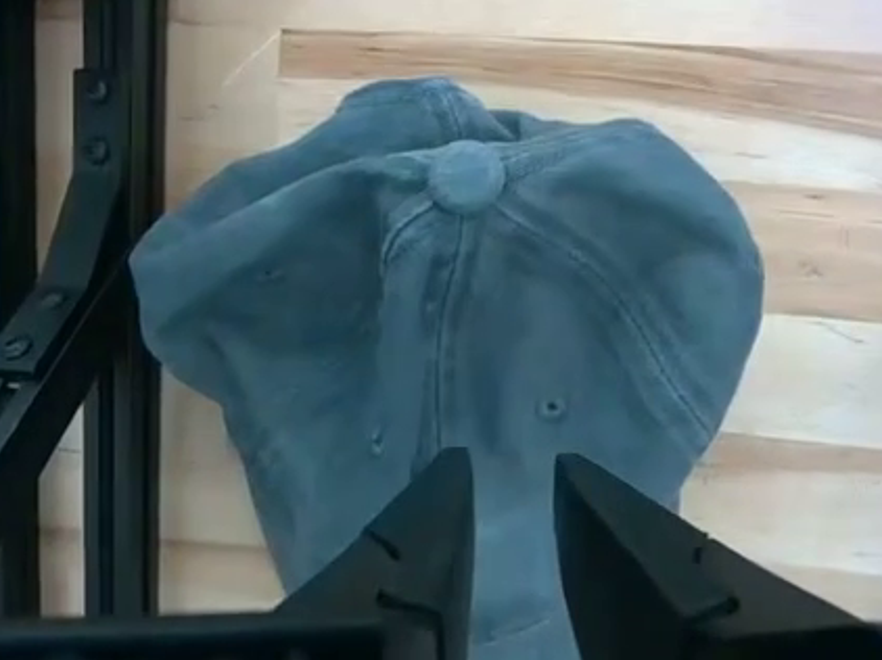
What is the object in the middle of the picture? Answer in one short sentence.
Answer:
It is a faded blue-grey baseball cap.
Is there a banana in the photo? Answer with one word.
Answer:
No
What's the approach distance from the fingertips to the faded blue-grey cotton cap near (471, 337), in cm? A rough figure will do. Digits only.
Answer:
9
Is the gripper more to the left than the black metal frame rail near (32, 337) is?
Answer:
No
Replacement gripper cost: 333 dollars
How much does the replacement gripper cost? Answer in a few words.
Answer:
333 dollars
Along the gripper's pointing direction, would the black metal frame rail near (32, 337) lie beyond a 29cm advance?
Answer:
No
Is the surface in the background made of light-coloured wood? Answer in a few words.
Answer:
Yes, it's light wood.
